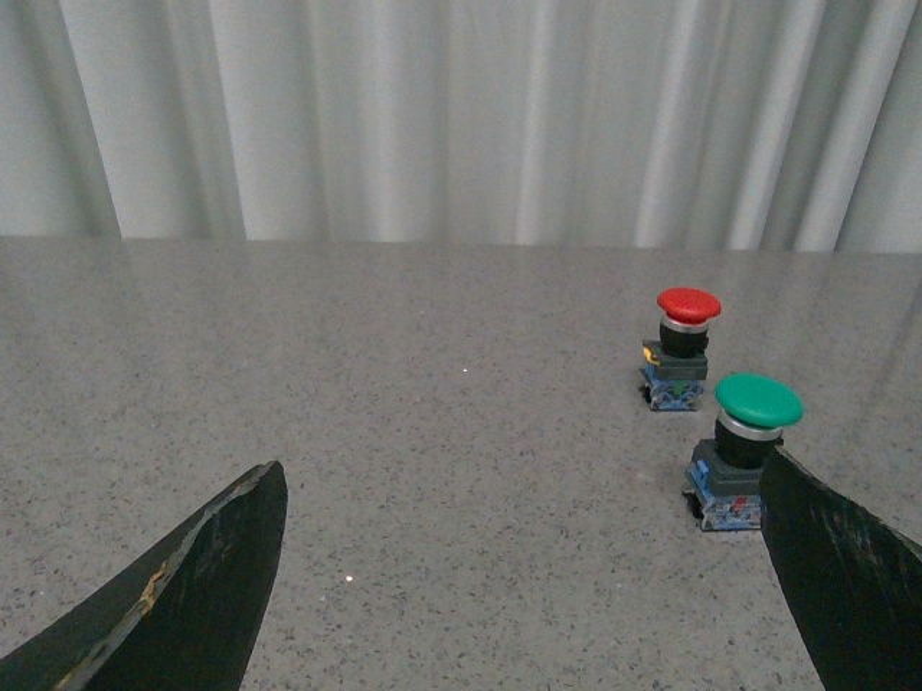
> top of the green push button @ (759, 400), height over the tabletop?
74 millimeters
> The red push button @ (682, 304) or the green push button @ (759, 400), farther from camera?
the red push button
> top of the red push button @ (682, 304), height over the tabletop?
78 millimeters
